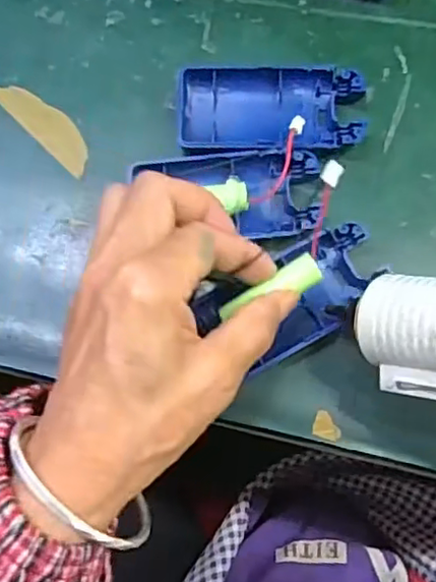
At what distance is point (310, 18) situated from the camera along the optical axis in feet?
1.152

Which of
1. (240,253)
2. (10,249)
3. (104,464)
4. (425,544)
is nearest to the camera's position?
(104,464)

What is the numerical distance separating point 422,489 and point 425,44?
0.361 metres

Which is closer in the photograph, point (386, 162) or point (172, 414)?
point (172, 414)

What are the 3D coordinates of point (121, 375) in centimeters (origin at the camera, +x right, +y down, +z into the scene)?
(-3.3, 3.0, 22.3)

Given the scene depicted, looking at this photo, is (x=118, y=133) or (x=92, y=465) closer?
(x=92, y=465)

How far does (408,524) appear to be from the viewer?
1.738 feet

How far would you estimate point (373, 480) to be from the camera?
1.843ft

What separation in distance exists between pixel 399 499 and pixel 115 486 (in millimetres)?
396

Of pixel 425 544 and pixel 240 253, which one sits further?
pixel 425 544

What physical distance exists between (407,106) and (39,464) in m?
0.254

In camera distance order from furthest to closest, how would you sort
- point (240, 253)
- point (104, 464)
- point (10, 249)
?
point (10, 249) > point (240, 253) > point (104, 464)

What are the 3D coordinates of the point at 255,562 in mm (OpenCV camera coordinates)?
(29, 211, 491)

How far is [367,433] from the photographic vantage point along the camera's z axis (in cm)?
30.7

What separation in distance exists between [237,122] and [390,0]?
0.359 ft

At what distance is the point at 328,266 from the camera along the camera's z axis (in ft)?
1.054

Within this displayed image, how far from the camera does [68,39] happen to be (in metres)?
0.352

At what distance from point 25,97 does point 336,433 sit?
238 millimetres

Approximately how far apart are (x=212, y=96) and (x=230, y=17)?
1.94 inches

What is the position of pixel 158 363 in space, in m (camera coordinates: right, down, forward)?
(-0.021, 0.025, 0.224)

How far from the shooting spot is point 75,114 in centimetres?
34.5

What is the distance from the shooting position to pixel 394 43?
34.8cm

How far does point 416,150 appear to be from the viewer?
33.5 centimetres
